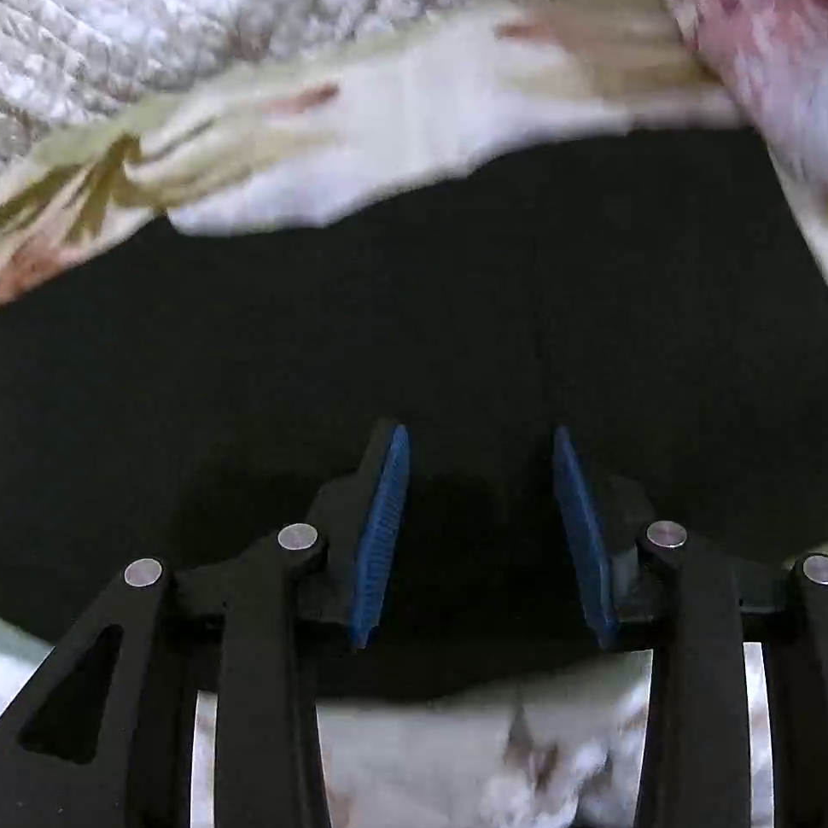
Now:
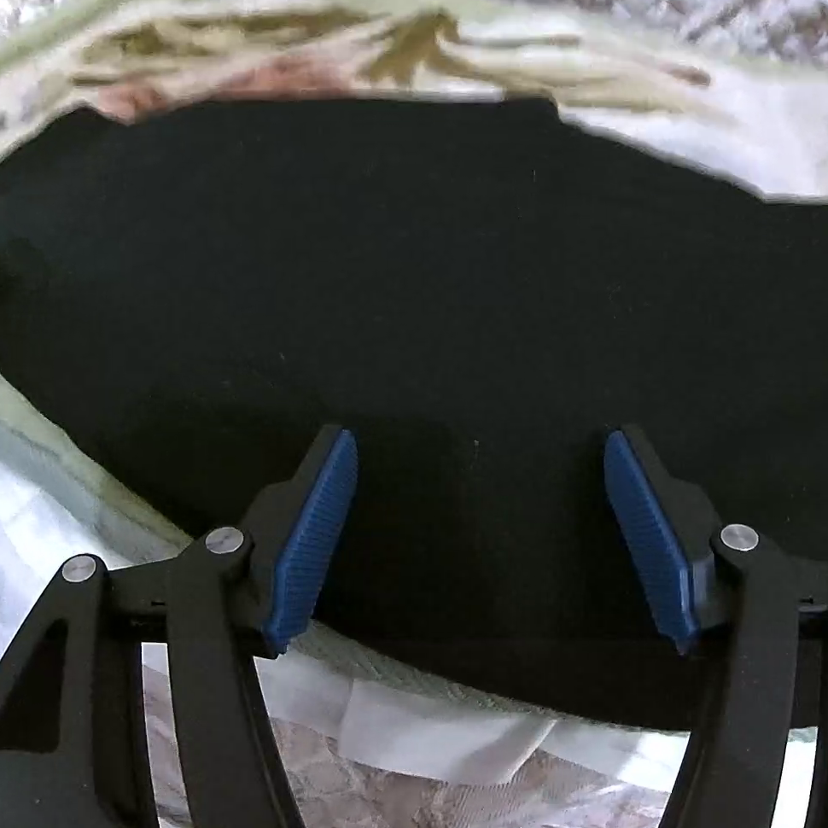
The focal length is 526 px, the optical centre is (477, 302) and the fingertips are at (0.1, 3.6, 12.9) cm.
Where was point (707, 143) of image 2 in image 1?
[286, 188]
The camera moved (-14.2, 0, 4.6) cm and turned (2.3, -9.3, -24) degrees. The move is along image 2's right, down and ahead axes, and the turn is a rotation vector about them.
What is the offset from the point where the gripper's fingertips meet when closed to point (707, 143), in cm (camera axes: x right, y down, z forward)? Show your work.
In image 1: (286, 188)
Lens distortion: too large to triangulate
Depth ≈ 24.6 cm
Right of the camera ≈ 12.0 cm
Down from the camera ≈ -8.3 cm
From the fingertips = (right, down, depth) - fingertips = (12.0, -8.3, 24.6) - (0.1, 3.6, 12.9) = (11.9, -11.9, 11.7) cm
Would the fingertips close on that exact spot? no
